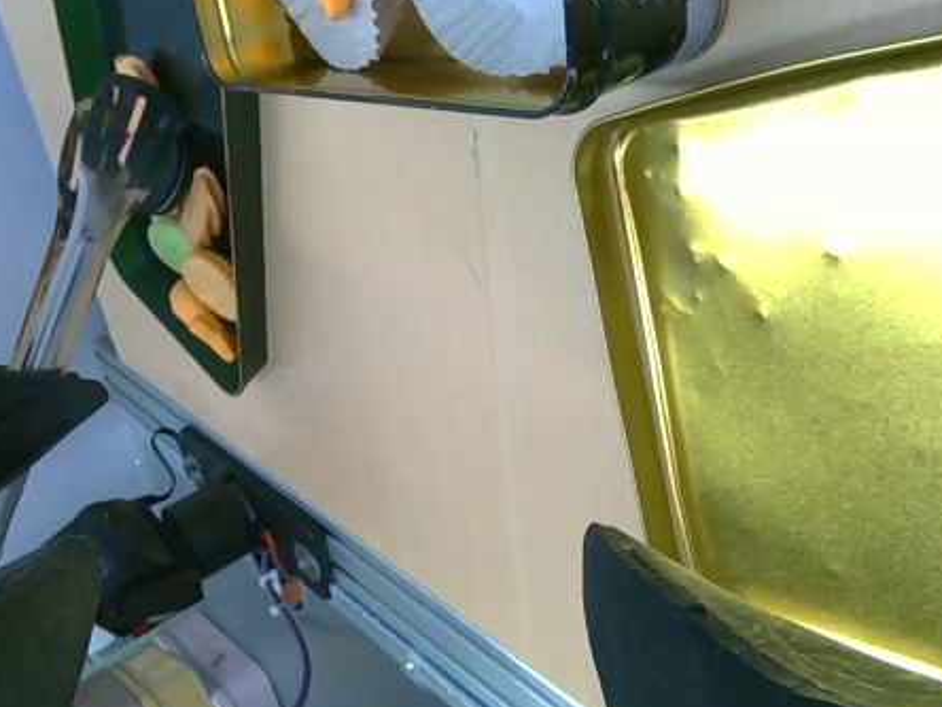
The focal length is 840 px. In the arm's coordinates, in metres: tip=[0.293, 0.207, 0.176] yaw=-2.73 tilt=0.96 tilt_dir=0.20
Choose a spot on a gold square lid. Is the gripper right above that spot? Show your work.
Gold square lid: pixel (873, 349)
Where the gripper would land: (811, 291)
Offset right in the picture ~ 0.018 m
Offset up in the picture ~ -0.008 m
Picture right, in the arm's axes = (cos(yaw), sin(yaw)) = (cos(-2.73), sin(-2.73)) = (-0.916, -0.400)
Picture up, in the arm's axes = (-sin(yaw), cos(yaw)) = (0.400, -0.916)
Move = offset right * picture right + offset up * picture up = 0.018 * (-0.916, -0.400) + (-0.008) * (0.400, -0.916) = (-0.020, 0.000) m
Goal = tip + move = (0.293, 0.207) + (-0.020, 0.000) = (0.273, 0.207) m
Length of the move = sqrt((-0.020)**2 + 0.000**2) = 0.02000 m
Lined up (within 0.02 m)? 0.02000 >= 0.02, so no
